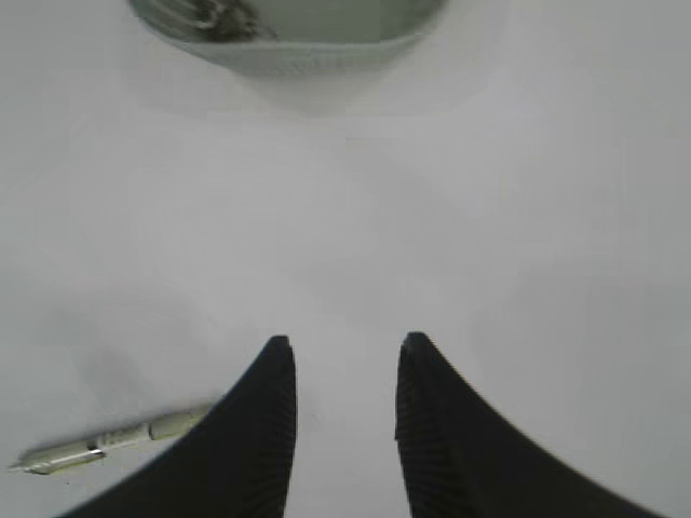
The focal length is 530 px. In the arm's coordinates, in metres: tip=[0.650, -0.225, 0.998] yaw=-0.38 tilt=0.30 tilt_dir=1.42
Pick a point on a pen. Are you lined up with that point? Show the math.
Pen: at (44, 461)
Where the gripper would land: (359, 235)
Offset right in the picture ≈ -0.192 m
Offset up in the picture ≈ -0.137 m
Picture right, in the arm's axes = (cos(yaw), sin(yaw)) = (cos(-0.38), sin(-0.38)) = (0.929, -0.371)
Picture up, in the arm's axes = (-sin(yaw), cos(yaw)) = (0.371, 0.929)
Move = offset right * picture right + offset up * picture up = -0.192 * (0.929, -0.371) + (-0.137) * (0.371, 0.929) = (-0.229, -0.056) m
Goal = tip + move = (0.650, -0.225) + (-0.229, -0.056) = (0.421, -0.281) m
Distance to move = sqrt((-0.229)^2 + (-0.056)^2) = 0.236 m
Lined up (within 0.02 m)? 0.236 >= 0.02, so no
